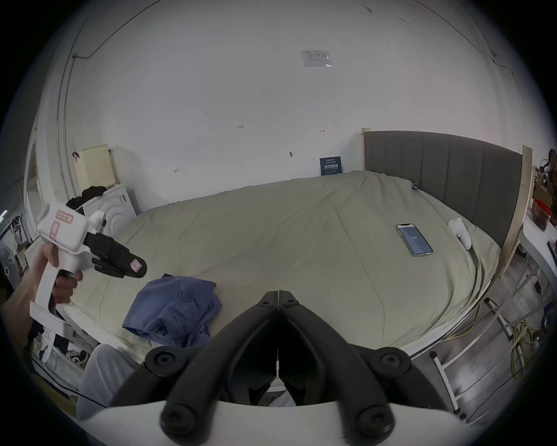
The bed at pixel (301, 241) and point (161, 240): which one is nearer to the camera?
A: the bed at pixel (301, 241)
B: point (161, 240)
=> A
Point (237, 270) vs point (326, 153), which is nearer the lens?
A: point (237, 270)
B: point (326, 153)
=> A
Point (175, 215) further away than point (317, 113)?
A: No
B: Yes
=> A
